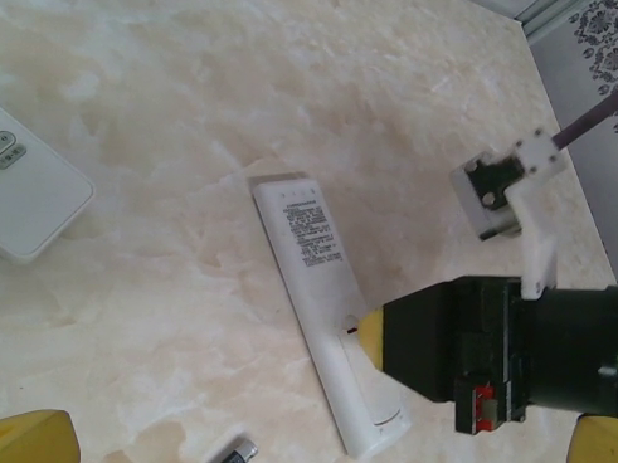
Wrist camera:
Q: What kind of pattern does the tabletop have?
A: A cream and tan marbled pattern
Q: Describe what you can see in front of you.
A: A long white device lies face down on a marbled cream surface, with a block of dark printed text near one end. Part of another white device with grey buttons is at the left edge, and the end of a small dark cylinder with a silvery tip shows at the bottom. A black mechanical part with a yellow tip reaches in from the right.
Q: distance between the white remote control at (321, 298) and the spot at pixel (95, 291)? Reply in plain English.
A: The segment joining the white remote control at (321, 298) and the spot at pixel (95, 291) has a length of 0.134 m.
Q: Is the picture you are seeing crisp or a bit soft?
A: It is a bit soft and grainy, though the main objects are still easy to make out.
Q: Tell me the distance from the camera to the spot at pixel (23, 339). Reply in plain English.
A: The spot at pixel (23, 339) sits 0.225 m from the camera.
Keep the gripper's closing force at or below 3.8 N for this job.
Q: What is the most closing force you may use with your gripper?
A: 3.8 N
Q: Looking at this photo, what's the depth of the white remote control at (321, 298)? Reply in plain English.
A: By my estimate, the white remote control at (321, 298) is 0.316 m from the camera.
